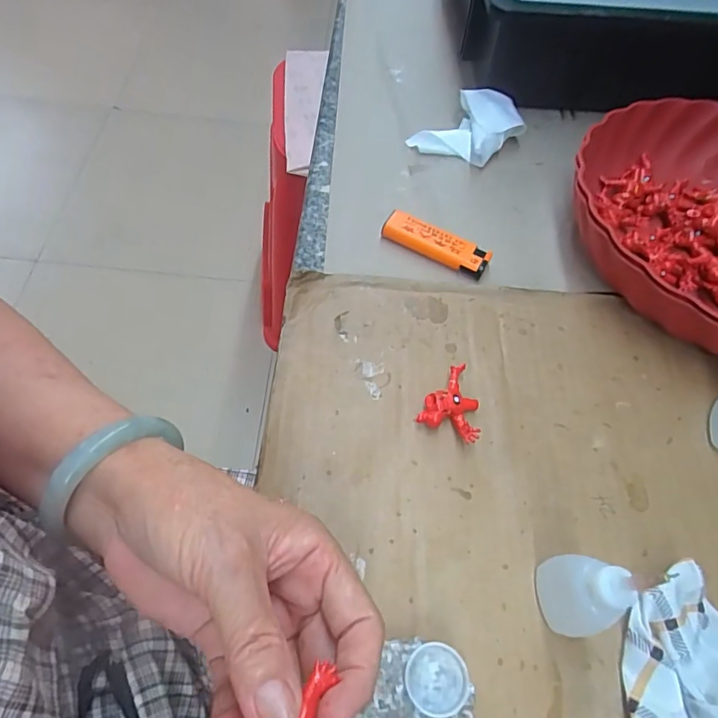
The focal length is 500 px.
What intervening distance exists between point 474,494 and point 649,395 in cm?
14.0

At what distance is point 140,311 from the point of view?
1.374 meters

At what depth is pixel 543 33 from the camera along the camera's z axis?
1.370 ft

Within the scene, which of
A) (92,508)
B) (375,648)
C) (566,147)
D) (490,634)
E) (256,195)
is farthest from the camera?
(256,195)

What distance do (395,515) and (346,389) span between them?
7.9cm

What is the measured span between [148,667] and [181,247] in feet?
6.449

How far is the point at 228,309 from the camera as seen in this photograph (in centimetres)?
134.4

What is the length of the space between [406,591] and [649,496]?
0.152 meters

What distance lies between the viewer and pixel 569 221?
39.4cm

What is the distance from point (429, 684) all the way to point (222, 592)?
10.9 cm

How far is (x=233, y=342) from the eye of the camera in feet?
4.614

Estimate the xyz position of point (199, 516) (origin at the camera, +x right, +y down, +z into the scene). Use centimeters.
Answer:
(-5.9, 5.9, 18.8)

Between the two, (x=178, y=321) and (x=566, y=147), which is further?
(x=178, y=321)

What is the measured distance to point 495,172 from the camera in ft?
1.412

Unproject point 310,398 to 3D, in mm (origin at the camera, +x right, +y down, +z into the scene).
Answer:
(-29, 24, 302)

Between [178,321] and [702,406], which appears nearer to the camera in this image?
[702,406]

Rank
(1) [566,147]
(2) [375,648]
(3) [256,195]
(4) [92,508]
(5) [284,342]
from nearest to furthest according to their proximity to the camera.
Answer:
(2) [375,648], (4) [92,508], (5) [284,342], (1) [566,147], (3) [256,195]

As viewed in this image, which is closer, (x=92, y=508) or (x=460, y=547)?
(x=92, y=508)

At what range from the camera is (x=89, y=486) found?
214 millimetres

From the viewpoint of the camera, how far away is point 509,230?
1.346ft

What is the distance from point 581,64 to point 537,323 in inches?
10.30

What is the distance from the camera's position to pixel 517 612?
252 mm

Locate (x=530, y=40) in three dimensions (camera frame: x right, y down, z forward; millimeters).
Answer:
(145, -269, 427)
